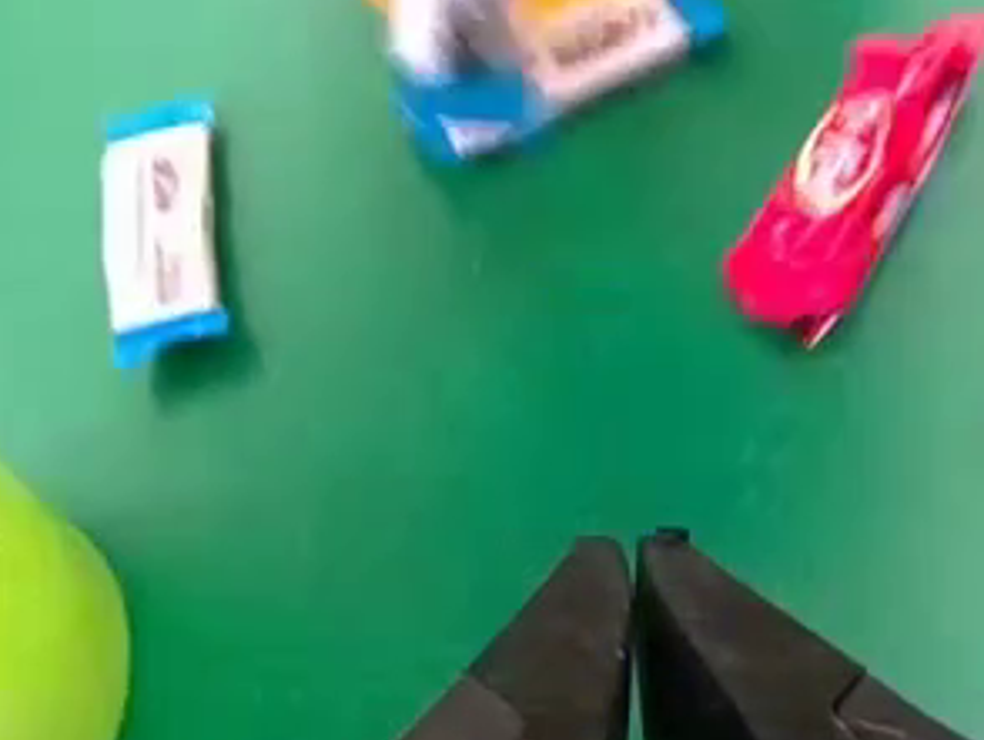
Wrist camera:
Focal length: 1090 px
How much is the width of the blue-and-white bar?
The estimated width of the blue-and-white bar is 34 millimetres.
